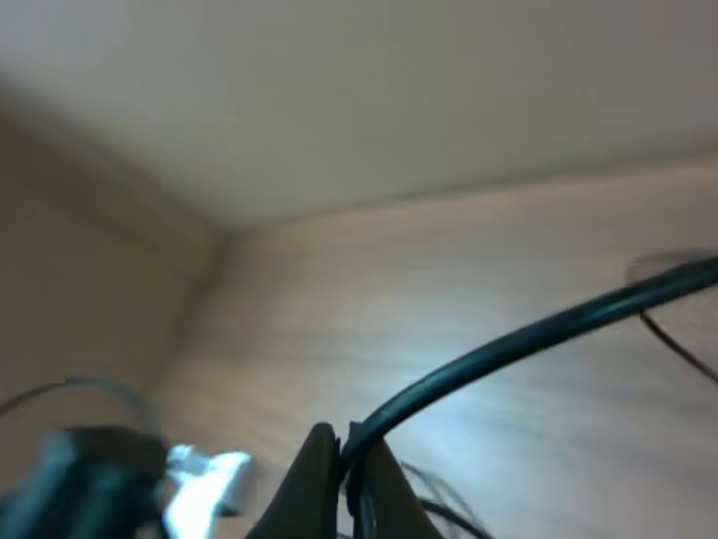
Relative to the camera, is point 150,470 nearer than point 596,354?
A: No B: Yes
B

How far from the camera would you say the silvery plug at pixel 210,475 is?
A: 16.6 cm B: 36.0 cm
B

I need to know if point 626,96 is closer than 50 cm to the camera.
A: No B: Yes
B

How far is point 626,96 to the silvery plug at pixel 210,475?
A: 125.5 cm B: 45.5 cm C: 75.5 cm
B

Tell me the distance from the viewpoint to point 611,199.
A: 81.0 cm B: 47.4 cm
B

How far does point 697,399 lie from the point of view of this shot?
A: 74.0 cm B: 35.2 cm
B

